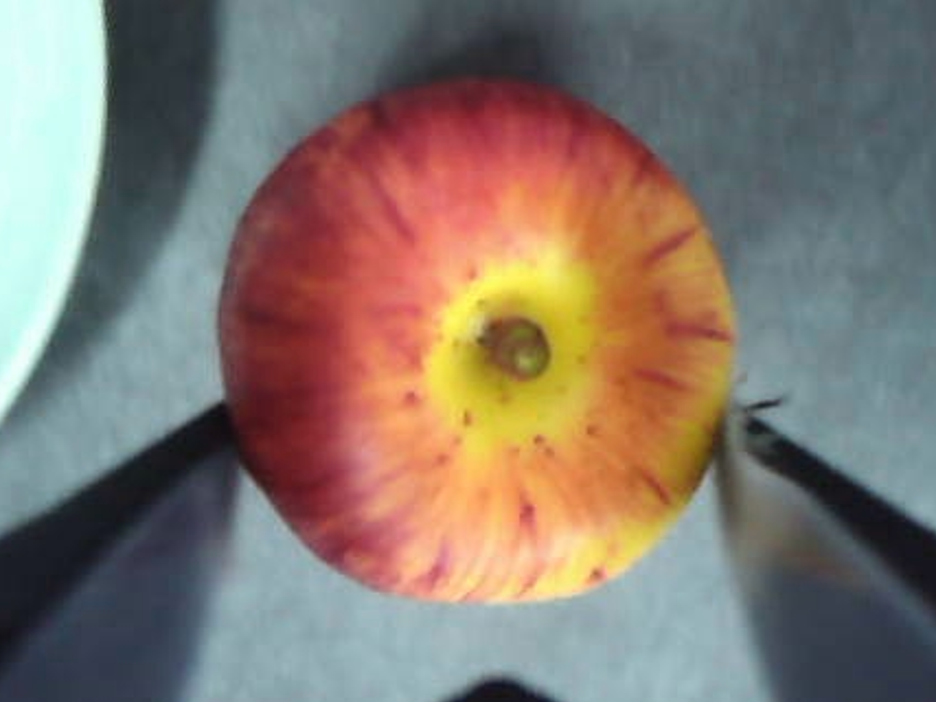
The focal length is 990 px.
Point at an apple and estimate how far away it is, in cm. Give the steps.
Position in the image: (478, 316)
Edge pixels: (475, 80), (475, 599)
Size in pixels = 599 - 80 = 519 px
True size ≈ 6.2 cm
Distance = focal length · true size / size in pixels = 990 · 6.2 / 519 = 11.8 cm
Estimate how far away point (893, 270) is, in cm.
18.2
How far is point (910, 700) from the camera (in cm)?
8.6
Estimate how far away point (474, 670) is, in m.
0.19
